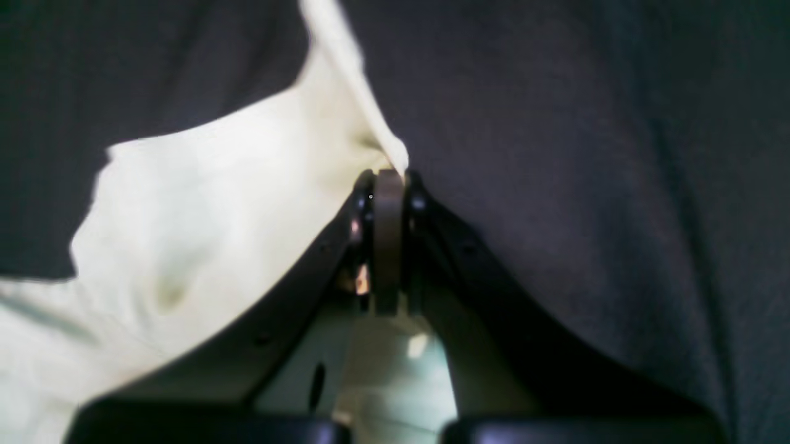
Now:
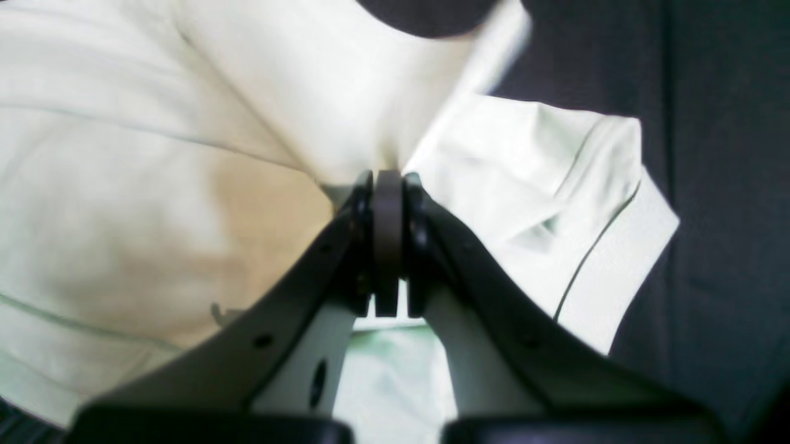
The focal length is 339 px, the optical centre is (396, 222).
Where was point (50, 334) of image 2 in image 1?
out of view
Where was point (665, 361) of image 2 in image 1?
out of view
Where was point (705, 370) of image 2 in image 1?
out of view
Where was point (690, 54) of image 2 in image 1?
[739, 302]
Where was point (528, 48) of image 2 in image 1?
hidden
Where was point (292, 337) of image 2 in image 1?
on the gripper
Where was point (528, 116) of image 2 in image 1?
hidden
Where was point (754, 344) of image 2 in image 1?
out of view
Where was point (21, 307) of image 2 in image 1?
out of view
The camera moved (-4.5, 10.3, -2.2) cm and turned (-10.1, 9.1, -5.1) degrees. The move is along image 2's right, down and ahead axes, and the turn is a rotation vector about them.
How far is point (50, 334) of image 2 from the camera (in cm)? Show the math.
In image 1: out of view, so can't triangulate
Depth ≈ 19.5 cm
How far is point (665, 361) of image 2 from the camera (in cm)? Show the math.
In image 1: out of view, so can't triangulate
Depth ≈ 21.6 cm
